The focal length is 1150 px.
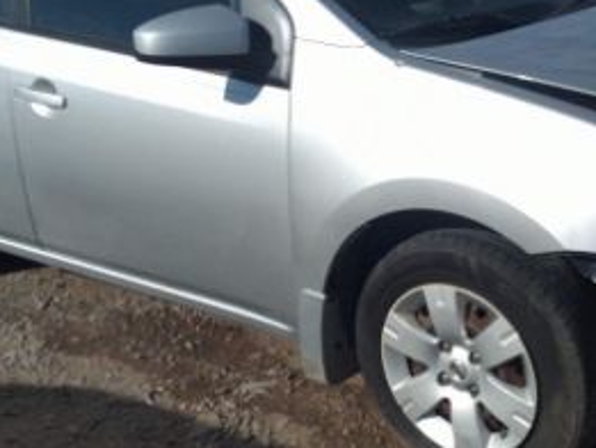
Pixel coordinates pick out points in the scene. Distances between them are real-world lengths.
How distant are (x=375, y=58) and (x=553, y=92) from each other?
51cm

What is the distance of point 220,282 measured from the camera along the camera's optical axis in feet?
12.0

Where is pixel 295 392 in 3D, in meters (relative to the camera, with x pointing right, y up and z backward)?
(-0.01, -0.57, -3.93)

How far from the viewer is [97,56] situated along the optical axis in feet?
12.4

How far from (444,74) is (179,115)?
888mm

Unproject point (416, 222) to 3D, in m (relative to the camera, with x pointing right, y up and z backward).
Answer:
(0.33, 0.00, -3.16)

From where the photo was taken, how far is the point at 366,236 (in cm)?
324

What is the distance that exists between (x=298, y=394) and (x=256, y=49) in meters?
1.22

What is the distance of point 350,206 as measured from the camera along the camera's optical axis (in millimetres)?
3176

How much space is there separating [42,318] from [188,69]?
1.64 m

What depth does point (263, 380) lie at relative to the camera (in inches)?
159

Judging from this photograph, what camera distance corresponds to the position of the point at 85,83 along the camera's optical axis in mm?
3769

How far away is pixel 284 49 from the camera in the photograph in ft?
10.9

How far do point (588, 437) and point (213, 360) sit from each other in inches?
65.2

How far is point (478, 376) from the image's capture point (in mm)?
3080

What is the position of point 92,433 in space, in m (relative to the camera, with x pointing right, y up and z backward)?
(-0.67, -0.68, -3.80)

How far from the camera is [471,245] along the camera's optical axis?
2954 millimetres

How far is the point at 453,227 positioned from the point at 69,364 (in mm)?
1842
